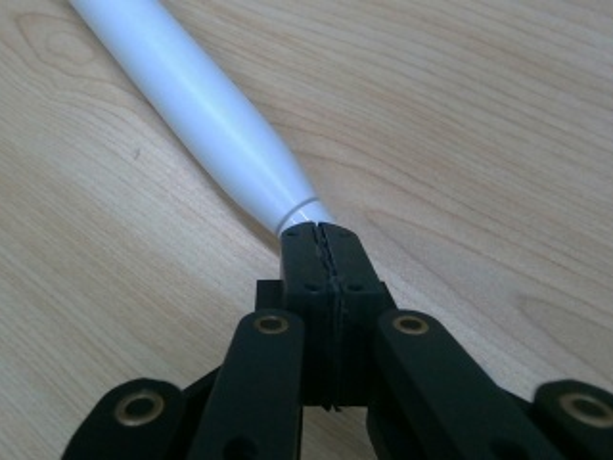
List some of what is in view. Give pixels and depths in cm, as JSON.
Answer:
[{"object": "white stick", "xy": [202, 94], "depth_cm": 13.0}]

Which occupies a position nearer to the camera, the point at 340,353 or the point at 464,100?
the point at 340,353

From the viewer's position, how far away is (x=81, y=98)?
0.495 feet

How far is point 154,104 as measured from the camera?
0.461ft

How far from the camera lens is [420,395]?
0.06 metres

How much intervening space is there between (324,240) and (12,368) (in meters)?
0.10

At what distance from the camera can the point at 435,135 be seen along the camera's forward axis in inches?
5.52

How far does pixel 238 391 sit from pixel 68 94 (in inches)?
5.74

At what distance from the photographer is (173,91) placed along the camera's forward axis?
13.2 centimetres

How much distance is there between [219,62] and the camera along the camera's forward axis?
0.15 metres

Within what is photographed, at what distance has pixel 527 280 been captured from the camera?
124 millimetres

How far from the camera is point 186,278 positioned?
12.7 centimetres

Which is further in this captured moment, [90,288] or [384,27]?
[384,27]

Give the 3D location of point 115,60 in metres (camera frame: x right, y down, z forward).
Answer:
(-0.074, -0.066, 0.156)

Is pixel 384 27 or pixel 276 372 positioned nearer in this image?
pixel 276 372

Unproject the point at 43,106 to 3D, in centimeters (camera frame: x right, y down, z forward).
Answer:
(-9.9, -4.7, 15.0)

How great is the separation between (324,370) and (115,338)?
0.245 ft

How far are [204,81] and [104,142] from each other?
1.74 inches
